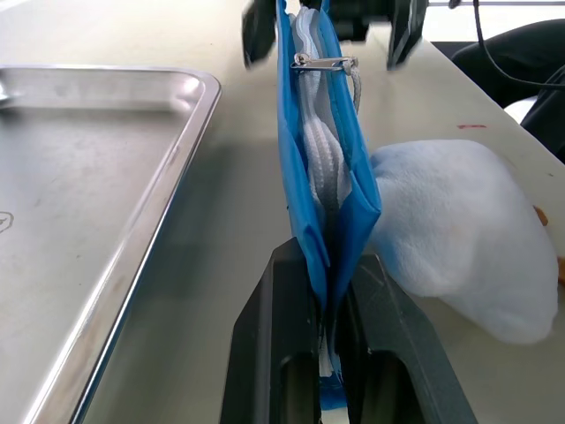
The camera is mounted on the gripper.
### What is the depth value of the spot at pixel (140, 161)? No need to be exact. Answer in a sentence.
From where the picture was taken, the spot at pixel (140, 161) is about 214 mm away.

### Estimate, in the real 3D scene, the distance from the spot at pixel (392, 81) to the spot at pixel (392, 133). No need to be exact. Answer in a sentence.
From the spot at pixel (392, 81) to the spot at pixel (392, 133) it is 91 mm.

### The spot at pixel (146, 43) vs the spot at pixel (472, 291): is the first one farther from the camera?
yes

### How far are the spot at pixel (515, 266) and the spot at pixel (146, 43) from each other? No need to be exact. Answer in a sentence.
The spot at pixel (146, 43) lies at a distance from the spot at pixel (515, 266) of about 420 mm.

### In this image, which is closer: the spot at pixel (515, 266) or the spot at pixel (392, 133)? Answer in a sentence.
In this photo, of the spot at pixel (515, 266) and the spot at pixel (392, 133), the one closer to the camera is the spot at pixel (515, 266).

